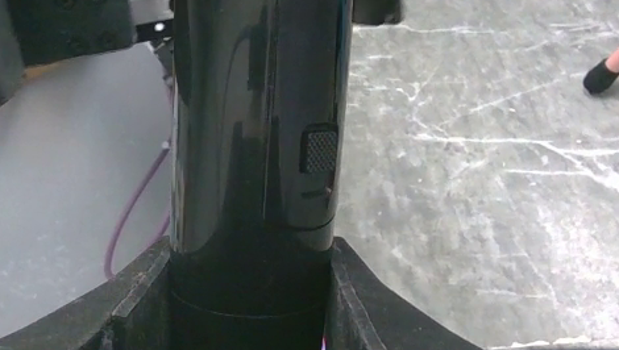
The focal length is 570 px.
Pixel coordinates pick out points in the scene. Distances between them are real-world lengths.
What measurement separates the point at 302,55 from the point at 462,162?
0.405 metres

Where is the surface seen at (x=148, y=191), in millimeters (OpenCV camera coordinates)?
(-179, 18, 620)

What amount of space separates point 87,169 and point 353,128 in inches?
13.48

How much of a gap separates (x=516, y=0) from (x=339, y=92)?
0.519 metres

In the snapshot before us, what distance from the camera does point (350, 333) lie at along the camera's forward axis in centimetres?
8.8

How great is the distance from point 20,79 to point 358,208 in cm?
38.9

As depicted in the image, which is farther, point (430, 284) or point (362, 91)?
point (362, 91)

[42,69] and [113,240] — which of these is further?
[42,69]

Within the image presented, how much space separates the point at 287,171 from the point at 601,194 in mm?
385

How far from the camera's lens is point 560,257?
415 mm

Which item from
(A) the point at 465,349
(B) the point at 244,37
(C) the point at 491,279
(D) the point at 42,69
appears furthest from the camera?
(D) the point at 42,69

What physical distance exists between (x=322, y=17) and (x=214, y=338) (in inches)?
2.67

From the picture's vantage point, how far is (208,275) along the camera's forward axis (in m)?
0.115

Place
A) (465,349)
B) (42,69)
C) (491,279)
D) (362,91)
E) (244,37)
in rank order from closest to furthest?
(465,349)
(244,37)
(491,279)
(362,91)
(42,69)

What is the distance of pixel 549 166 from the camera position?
0.457 meters

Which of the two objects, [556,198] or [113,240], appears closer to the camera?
[556,198]

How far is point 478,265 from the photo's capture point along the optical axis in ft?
1.426

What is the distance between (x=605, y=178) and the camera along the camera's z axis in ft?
1.427

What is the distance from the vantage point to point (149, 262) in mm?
117

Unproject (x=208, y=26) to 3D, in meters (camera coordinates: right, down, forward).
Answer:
(-0.019, -0.028, 0.106)

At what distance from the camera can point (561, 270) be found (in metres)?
0.409

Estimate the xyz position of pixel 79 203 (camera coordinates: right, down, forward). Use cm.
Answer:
(-27.2, 3.4, 65.8)

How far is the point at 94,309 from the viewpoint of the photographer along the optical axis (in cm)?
9.0
